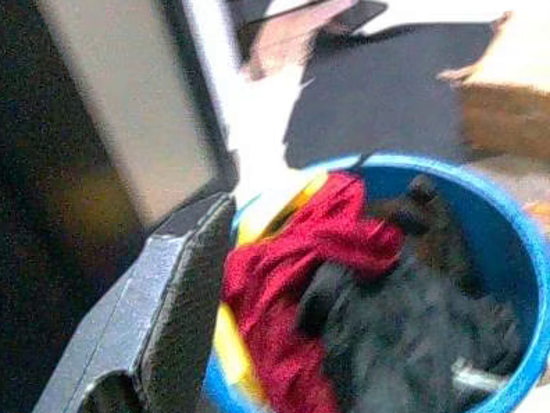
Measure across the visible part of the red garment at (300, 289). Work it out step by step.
Real size ≈ 20.4 cm
Edges: (264, 389), (344, 173)
Apparent size = sqrt((344 - 264)^2 + (389 - 173)^2) = 230 px
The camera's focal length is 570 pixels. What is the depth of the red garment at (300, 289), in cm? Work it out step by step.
Distance = focal length * real size / apparent size = 570 * 20.4 / 230 = 50.6 cm
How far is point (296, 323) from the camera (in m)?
0.474
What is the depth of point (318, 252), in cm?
48.6
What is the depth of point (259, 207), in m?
0.544
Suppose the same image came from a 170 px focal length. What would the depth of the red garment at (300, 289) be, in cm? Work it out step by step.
Distance = focal length * real size / apparent size = 170 * 20.4 / 230 = 15.1 cm
